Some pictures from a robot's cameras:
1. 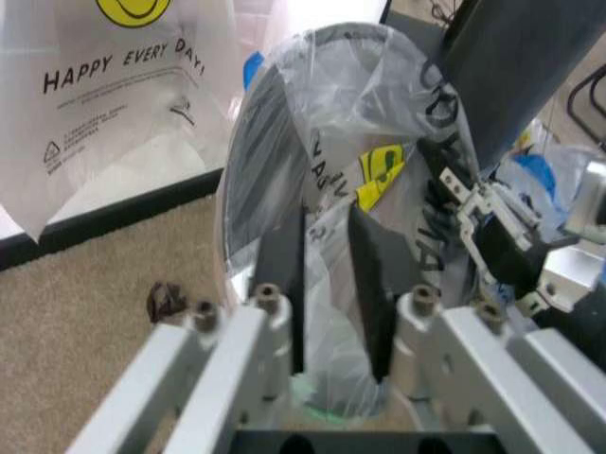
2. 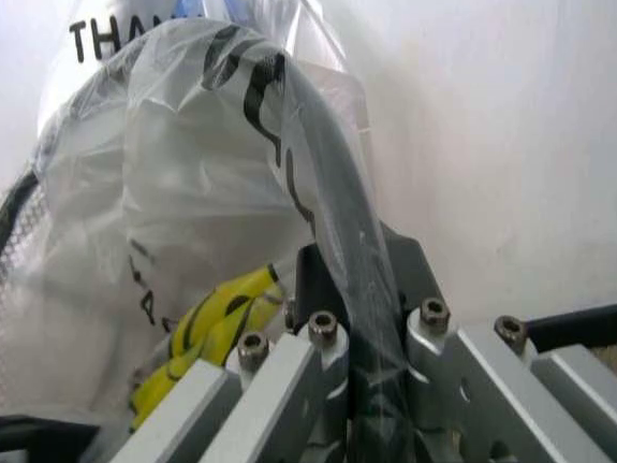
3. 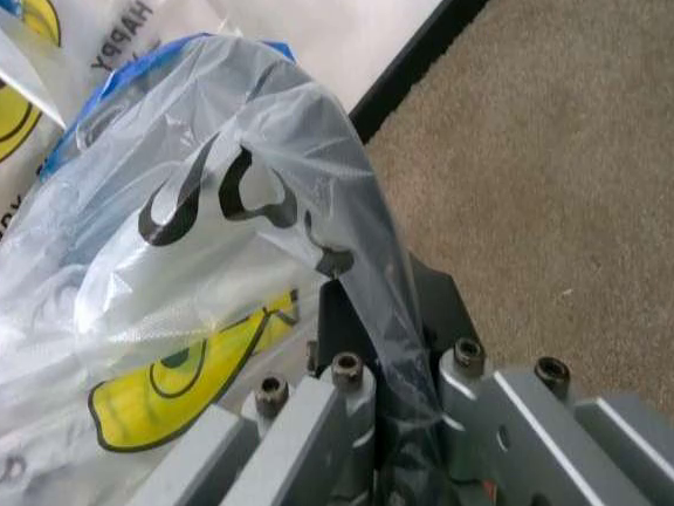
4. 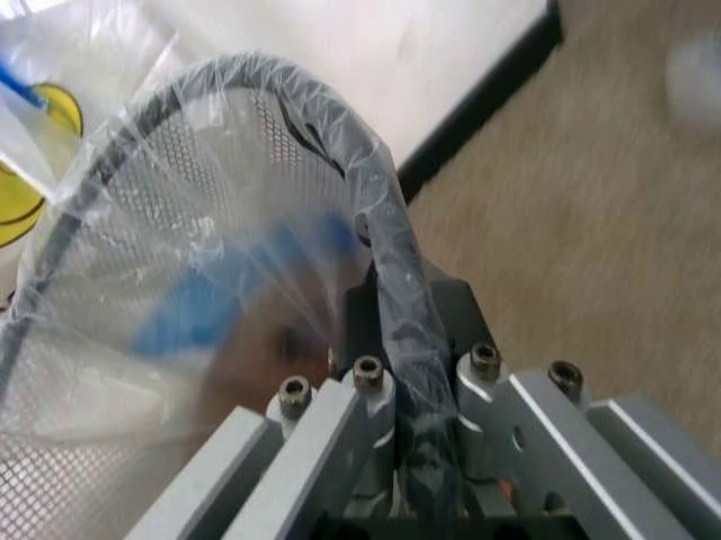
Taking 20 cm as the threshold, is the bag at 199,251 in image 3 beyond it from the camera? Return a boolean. False
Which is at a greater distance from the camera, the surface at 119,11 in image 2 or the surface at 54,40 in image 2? The surface at 54,40 in image 2.
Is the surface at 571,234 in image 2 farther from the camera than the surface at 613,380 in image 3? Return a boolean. True
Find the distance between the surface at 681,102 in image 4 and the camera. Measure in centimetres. 36.0 cm.
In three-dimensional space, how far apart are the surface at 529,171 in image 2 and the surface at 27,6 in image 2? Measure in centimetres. 63.1 cm.
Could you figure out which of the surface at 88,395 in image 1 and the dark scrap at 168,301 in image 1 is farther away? The dark scrap at 168,301 in image 1.
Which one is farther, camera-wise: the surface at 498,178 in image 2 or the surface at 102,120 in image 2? The surface at 498,178 in image 2.
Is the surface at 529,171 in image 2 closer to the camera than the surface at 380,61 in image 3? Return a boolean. True
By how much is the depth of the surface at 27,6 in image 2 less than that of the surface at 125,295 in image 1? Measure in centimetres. 11.6 cm.
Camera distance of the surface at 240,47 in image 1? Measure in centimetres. 44.8 cm.
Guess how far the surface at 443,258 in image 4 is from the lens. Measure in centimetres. 48.7 cm.
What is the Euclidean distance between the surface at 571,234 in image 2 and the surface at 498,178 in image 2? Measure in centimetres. 12.5 cm.
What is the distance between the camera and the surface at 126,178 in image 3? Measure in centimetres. 13.1 cm.
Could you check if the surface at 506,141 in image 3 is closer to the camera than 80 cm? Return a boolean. True
